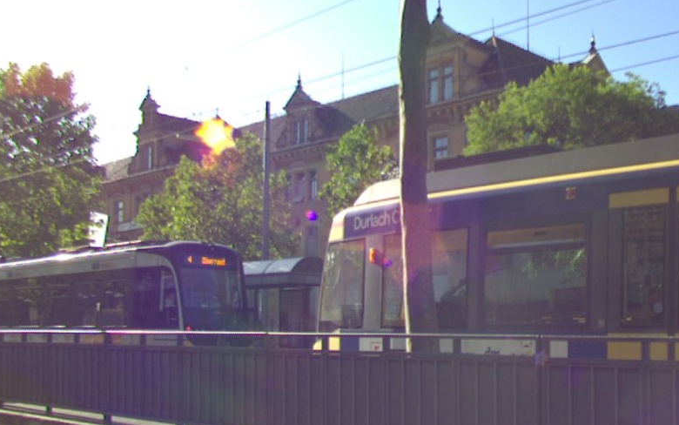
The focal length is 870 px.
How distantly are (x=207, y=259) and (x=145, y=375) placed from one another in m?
14.1

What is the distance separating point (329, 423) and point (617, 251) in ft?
13.1

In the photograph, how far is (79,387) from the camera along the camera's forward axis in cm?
979

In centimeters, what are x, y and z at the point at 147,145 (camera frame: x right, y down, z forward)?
(-1612, -536, 7875)

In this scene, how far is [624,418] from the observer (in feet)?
15.5

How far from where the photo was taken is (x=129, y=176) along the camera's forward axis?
80730 millimetres

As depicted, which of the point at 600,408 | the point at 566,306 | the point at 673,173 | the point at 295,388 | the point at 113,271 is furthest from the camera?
the point at 113,271

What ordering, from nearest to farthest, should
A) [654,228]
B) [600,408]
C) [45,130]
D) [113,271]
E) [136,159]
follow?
[600,408], [654,228], [113,271], [45,130], [136,159]

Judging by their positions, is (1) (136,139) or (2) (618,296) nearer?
(2) (618,296)

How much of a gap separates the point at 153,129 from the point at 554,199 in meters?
70.5

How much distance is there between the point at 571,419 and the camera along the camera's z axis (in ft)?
16.2

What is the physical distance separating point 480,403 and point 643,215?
16.5ft

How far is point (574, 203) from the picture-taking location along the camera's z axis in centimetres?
945

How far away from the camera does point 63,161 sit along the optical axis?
40.2m

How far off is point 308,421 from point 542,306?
4.07 metres

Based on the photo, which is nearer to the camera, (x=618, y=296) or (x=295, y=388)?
(x=295, y=388)

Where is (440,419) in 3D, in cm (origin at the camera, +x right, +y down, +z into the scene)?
(69, 137, 579)

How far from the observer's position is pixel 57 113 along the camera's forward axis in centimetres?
3941

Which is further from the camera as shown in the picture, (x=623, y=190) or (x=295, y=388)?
(x=623, y=190)

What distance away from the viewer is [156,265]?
22.7 meters

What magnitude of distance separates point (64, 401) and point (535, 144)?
6.13 meters

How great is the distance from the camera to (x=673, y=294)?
330 inches

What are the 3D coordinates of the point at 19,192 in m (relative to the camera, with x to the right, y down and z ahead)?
(-13.21, -0.65, 38.99)
